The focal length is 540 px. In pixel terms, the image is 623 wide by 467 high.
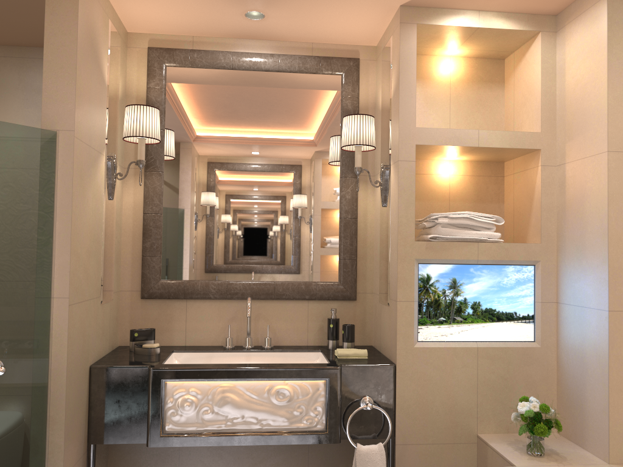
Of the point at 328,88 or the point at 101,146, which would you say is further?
the point at 328,88

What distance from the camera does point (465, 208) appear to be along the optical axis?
288 cm

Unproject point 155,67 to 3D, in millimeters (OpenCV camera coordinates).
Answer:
(-814, -864, 2813)

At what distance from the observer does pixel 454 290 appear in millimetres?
2488

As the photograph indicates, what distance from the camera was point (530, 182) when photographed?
263 cm

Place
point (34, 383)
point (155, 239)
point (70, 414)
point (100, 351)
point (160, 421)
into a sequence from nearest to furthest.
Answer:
point (70, 414) → point (160, 421) → point (100, 351) → point (155, 239) → point (34, 383)

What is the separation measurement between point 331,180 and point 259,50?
0.80 metres

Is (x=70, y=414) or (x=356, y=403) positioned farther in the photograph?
(x=356, y=403)

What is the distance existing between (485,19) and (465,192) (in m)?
0.86

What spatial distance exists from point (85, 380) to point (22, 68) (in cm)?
189

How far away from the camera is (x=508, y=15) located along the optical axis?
2.54 meters

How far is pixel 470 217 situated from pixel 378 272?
571 mm

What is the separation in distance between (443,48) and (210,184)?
1402 millimetres

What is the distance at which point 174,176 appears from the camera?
2824 millimetres

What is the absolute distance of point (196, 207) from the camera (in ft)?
9.28

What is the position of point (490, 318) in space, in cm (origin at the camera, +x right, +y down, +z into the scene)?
(83, 40, 250)

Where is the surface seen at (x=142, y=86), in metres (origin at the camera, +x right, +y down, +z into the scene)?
(-0.89, -0.77, 2.84)

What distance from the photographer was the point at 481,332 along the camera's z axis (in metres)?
2.49

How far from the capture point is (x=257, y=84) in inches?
114

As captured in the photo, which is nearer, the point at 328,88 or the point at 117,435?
the point at 117,435

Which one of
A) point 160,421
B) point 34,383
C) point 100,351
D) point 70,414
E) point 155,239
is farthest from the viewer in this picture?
point 34,383

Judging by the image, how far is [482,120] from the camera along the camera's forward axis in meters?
2.90

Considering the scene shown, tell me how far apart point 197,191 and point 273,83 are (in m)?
0.71
